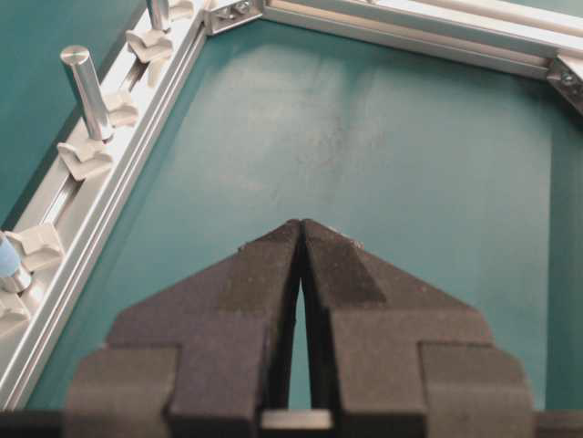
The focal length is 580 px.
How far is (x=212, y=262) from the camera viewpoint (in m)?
0.28

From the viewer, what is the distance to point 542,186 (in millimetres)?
315

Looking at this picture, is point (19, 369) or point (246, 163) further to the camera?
point (246, 163)

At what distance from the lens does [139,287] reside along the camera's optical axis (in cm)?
27.0

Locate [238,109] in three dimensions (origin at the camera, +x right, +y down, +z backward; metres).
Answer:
(-0.024, -0.060, -0.330)

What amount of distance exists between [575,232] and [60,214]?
25.7 centimetres

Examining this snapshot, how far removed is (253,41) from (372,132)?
9.7 centimetres

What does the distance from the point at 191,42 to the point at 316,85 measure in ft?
0.25

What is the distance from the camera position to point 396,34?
35.5cm

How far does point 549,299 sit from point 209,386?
0.830 ft

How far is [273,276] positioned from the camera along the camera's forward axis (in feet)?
0.34

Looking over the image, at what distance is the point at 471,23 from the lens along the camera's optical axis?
0.34 m

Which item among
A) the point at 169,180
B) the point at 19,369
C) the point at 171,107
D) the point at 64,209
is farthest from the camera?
the point at 171,107

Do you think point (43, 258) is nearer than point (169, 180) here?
Yes

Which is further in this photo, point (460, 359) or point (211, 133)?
point (211, 133)

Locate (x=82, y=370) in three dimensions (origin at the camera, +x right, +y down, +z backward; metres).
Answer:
(-0.025, 0.019, -0.071)

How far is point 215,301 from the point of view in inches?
3.60

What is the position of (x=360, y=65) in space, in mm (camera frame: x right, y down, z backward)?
(49, -92, -354)

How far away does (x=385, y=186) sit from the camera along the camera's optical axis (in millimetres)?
309

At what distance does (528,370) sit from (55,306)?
0.21m

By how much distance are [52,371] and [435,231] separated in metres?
0.19

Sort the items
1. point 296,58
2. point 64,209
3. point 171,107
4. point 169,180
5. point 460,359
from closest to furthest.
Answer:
point 460,359, point 64,209, point 169,180, point 171,107, point 296,58

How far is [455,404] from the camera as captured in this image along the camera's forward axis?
0.224 ft
